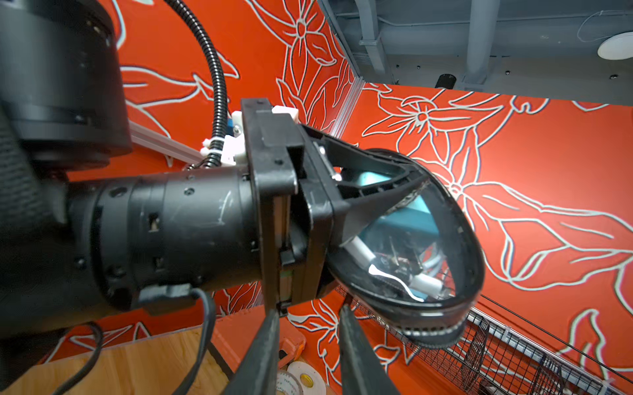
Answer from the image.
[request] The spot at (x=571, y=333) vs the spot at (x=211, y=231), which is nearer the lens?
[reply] The spot at (x=211, y=231)
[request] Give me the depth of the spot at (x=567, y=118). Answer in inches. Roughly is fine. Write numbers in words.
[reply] Twenty-one inches
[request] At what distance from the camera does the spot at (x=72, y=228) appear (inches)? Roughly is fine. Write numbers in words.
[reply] Four inches
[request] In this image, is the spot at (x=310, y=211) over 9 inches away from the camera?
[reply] No
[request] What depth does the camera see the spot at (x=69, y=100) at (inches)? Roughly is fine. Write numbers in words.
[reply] Four inches
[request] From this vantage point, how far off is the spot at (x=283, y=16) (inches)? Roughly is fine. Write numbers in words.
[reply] Twenty-two inches
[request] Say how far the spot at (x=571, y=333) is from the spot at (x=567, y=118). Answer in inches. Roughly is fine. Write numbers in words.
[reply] Eighteen inches
